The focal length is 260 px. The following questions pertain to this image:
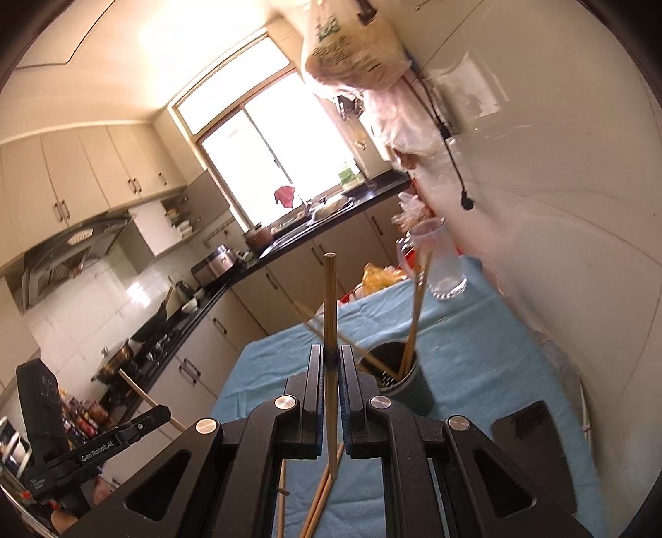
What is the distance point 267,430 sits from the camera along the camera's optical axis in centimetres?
6.3

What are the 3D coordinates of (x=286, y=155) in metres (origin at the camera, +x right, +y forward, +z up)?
(-0.327, 1.898, 1.086)

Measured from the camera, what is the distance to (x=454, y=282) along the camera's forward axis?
0.464 metres

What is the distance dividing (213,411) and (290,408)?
2.065 ft

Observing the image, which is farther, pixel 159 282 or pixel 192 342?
pixel 159 282

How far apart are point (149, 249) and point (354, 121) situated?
1735 millimetres

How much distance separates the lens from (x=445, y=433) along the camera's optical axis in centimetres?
6.0

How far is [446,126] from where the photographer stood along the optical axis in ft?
1.482

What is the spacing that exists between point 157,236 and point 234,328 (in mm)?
913

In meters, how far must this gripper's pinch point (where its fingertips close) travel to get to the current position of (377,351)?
0.215

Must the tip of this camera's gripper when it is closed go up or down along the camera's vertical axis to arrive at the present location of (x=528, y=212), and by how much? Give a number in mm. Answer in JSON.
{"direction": "up", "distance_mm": 167}

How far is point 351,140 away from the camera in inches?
66.38

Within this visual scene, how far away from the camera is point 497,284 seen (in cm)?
67.2

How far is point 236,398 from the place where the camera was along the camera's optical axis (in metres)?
0.562

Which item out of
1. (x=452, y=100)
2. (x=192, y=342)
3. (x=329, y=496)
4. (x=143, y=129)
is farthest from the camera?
(x=143, y=129)

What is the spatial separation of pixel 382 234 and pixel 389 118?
955mm

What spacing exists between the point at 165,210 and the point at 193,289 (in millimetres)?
733

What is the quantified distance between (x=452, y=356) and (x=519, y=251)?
302 mm

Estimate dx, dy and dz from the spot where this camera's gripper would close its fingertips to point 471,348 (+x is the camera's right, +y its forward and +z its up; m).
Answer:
(0.226, 0.215, -0.060)

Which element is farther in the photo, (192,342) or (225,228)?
(225,228)

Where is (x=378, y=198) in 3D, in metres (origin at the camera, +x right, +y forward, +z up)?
(0.305, 1.395, 0.509)

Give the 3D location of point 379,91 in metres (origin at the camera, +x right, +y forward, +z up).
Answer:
(0.124, 0.457, 0.458)

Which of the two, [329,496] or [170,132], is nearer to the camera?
[329,496]

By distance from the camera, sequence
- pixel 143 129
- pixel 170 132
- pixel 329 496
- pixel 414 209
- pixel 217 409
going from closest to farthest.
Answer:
pixel 329 496 < pixel 217 409 < pixel 414 209 < pixel 143 129 < pixel 170 132

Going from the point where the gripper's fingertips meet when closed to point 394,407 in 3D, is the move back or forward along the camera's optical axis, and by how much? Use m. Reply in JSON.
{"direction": "back", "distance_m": 0.058}

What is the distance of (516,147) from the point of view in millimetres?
267

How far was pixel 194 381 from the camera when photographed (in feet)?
3.811
